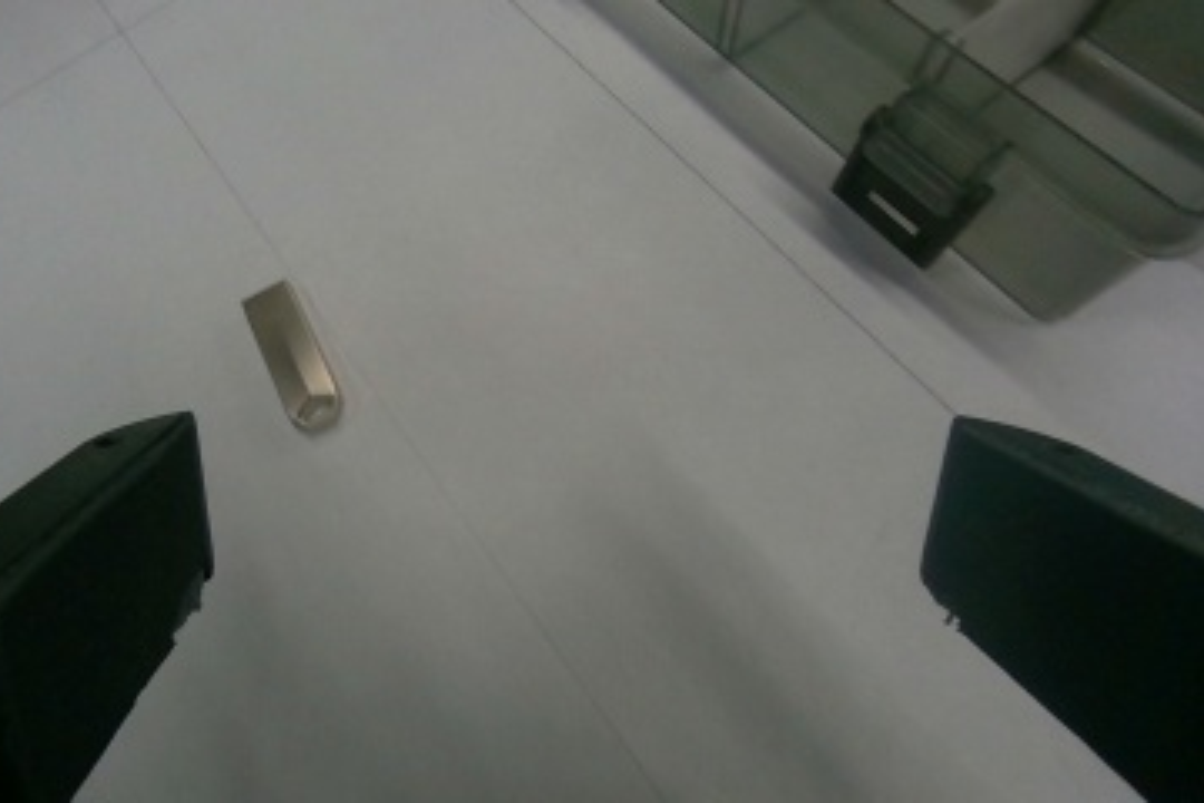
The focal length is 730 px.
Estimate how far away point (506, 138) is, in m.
0.182
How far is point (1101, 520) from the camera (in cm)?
6.5
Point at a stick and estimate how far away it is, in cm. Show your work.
Pixel: (292, 356)
Edge pixels: (264, 292), (324, 427)
Apparent size = √((324 - 264)² + (427 - 292)²) = 148 px
True size ≈ 3.6 cm
Distance = focal length · true size / apparent size = 730 · 3.6 / 148 = 17.8 cm
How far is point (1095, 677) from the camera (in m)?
0.067
